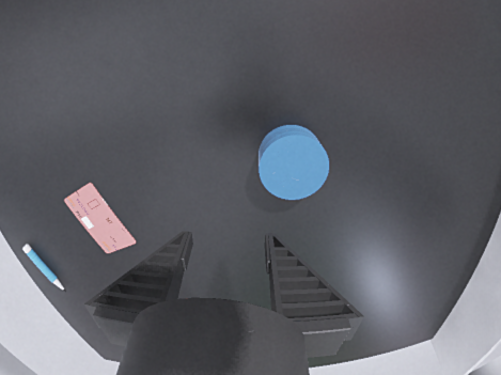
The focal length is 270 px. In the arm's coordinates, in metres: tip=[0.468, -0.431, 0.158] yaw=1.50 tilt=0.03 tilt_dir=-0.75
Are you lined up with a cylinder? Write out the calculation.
Cylinder: pixel (292, 162)
Where the gripper would land: (237, 167)
Error right in the image: about 0.043 m
Error up in the image: about 0.017 m
Image right, in the arm's axes = (cos(yaw), sin(yaw)) = (cos(1.50), sin(1.50)) = (0.071, 0.997)
Image up, in the arm's axes = (-sin(yaw), cos(yaw)) = (-0.997, 0.071)
Move = error right * image right + error up * image up = 0.043 * (0.071, 0.997) + 0.017 * (-0.997, 0.071) = (-0.014, 0.044) m
Goal = tip + move = (0.468, -0.431) + (-0.014, 0.044) = (0.454, -0.387) m
Length of the move = sqrt((-0.014)^2 + 0.044^2) = 0.046 m
Lined up (within 0.02 m)? 0.046 >= 0.02, so no
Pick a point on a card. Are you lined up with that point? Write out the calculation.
Card: pixel (98, 219)
Where the gripper would land: (237, 167)
Error right in the image: about -0.158 m
Error up in the image: about -0.065 m
Image right, in the arm's axes = (cos(yaw), sin(yaw)) = (cos(1.50), sin(1.50)) = (0.071, 0.997)
Image up, in the arm's axes = (-sin(yaw), cos(yaw)) = (-0.997, 0.071)
Move = error right * image right + error up * image up = -0.158 * (0.071, 0.997) + (-0.065) * (-0.997, 0.071) = (0.054, -0.162) m
Goal = tip + move = (0.468, -0.431) + (0.054, -0.162) = (0.522, -0.593) m
Length of the move = sqrt(0.054^2 + (-0.162)^2) = 0.171 m
Lined up (within 0.02 m)? 0.171 >= 0.02, so no
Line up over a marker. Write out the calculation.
Marker: pixel (42, 266)
Where the gripper would land: (237, 167)
Error right in the image: about -0.300 m
Error up in the image: about -0.162 m
Image right, in the arm's axes = (cos(yaw), sin(yaw)) = (cos(1.50), sin(1.50)) = (0.071, 0.997)
Image up, in the arm's axes = (-sin(yaw), cos(yaw)) = (-0.997, 0.071)
Move = error right * image right + error up * image up = -0.300 * (0.071, 0.997) + (-0.162) * (-0.997, 0.071) = (0.140, -0.311) m
Goal = tip + move = (0.468, -0.431) + (0.140, -0.311) = (0.608, -0.742) m
Length of the move = sqrt(0.140^2 + (-0.311)^2) = 0.341 m
Lined up before the move (within 0.02 m)? 0.341 >= 0.02, so no
